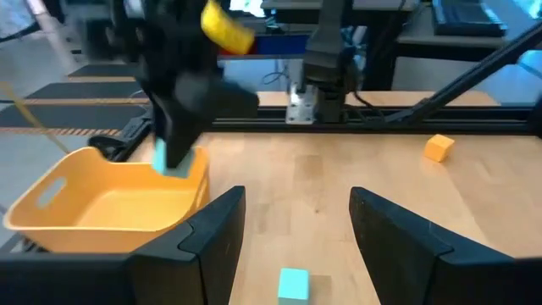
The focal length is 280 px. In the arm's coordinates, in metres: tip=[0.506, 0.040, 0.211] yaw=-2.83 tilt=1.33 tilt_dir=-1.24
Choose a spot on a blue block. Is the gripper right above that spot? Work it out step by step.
Blue block: at (181, 172)
Spot straight below the gripper: below the image
Gap right in the image ≈ -0.110 m
Gap up in the image ≈ 0.144 m
Image right, in the arm's axes = (cos(yaw), sin(yaw)) = (cos(-2.83), sin(-2.83)) = (-0.952, -0.307)
Image up, in the arm's axes = (-sin(yaw), cos(yaw)) = (0.307, -0.952)
Move = gap right × image right + gap up × image up = -0.110 × (-0.952, -0.307) + 0.144 × (0.307, -0.952) = (0.149, -0.103) m
Target = tip + move = (0.506, 0.040) + (0.149, -0.103) = (0.655, -0.063) m
Length of the move = √(0.149² + (-0.103)²) = 0.181 m
Lined up (within 0.02 m)? 0.181 ≥ 0.02, so no
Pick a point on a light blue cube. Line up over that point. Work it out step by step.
Light blue cube: at (294, 288)
Spot straight below the gripper: below the image
Gap right in the image ≈ -0.002 m
Gap up in the image ≈ 0.069 m
Image right, in the arm's axes = (cos(yaw), sin(yaw)) = (cos(-2.83), sin(-2.83)) = (-0.952, -0.307)
Image up, in the arm's axes = (-sin(yaw), cos(yaw)) = (0.307, -0.952)
Move = gap right × image right + gap up × image up = -0.002 × (-0.952, -0.307) + 0.069 × (0.307, -0.952) = (0.023, -0.065) m
Target = tip + move = (0.506, 0.040) + (0.023, -0.065) = (0.529, -0.025) m
Length of the move = √(0.023² + (-0.065)²) = 0.069 m
Lined up before the move (within 0.02 m)? 0.069 ≥ 0.02, so no
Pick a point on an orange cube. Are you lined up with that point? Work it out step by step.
Orange cube: at (439, 144)
Spot straight below the gripper: below the image
Gap right in the image ≈ 0.239 m
Gap up in the image ≈ 0.285 m
Image right, in the arm's axes = (cos(yaw), sin(yaw)) = (cos(-2.83), sin(-2.83)) = (-0.952, -0.307)
Image up, in the arm's axes = (-sin(yaw), cos(yaw)) = (0.307, -0.952)
Move = gap right × image right + gap up × image up = 0.239 × (-0.952, -0.307) + 0.285 × (0.307, -0.952) = (-0.140, -0.345) m
Target = tip + move = (0.506, 0.040) + (-0.140, -0.345) = (0.366, -0.305) m
Length of the move = √((-0.140)² + (-0.345)²) = 0.372 m
Lined up (within 0.02 m)? 0.372 ≥ 0.02, so no
